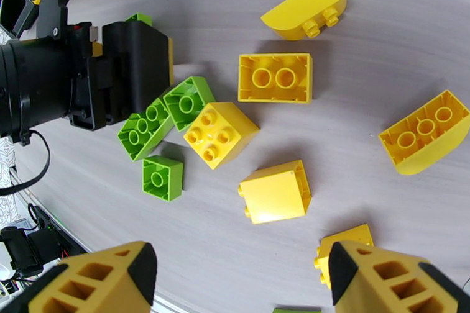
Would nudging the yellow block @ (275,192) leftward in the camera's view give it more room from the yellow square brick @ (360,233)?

yes

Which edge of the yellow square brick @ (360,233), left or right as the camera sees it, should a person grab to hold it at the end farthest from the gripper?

right

